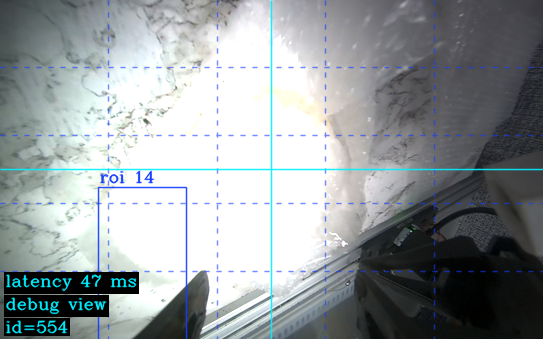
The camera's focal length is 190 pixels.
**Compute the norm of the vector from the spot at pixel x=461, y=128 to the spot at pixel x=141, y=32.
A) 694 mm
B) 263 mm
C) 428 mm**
C

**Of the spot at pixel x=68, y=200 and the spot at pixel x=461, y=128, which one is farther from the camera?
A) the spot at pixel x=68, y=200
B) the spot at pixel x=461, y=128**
B

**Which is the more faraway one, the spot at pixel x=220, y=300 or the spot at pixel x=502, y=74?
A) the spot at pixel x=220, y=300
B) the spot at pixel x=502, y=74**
B

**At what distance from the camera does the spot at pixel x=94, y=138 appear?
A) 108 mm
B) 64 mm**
A

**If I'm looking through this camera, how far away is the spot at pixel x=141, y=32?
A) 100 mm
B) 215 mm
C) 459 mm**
A

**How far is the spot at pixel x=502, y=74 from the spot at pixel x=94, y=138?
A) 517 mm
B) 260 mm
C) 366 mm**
A

